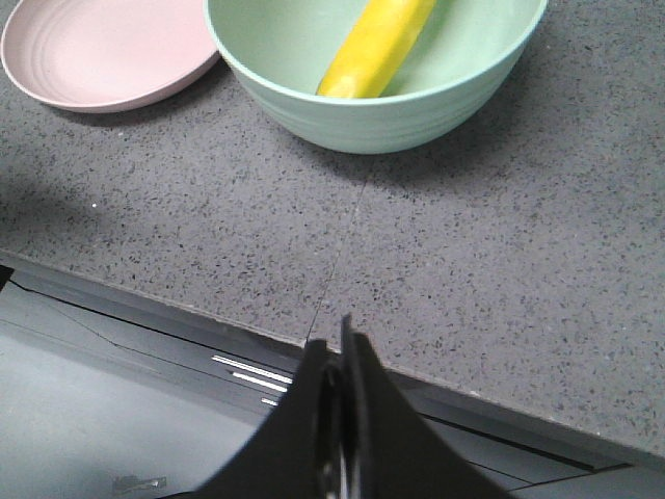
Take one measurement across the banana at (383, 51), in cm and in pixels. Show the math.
True size ≈ 3.8 cm
Opposite edges: (351, 31), (401, 62)
Apparent size = sqrt((401 - 351)^2 + (62 - 31)^2) = 59 px
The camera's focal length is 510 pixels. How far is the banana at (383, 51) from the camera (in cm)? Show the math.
Depth = focal length * true size / apparent size = 510 * 3.8 / 59 = 32.8 cm
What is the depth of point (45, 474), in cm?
110.0
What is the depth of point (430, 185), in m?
0.338
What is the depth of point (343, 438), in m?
0.098
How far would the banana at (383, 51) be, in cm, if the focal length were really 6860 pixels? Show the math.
Depth = focal length * true size / apparent size = 6860 * 3.8 / 59 = 441.8 cm
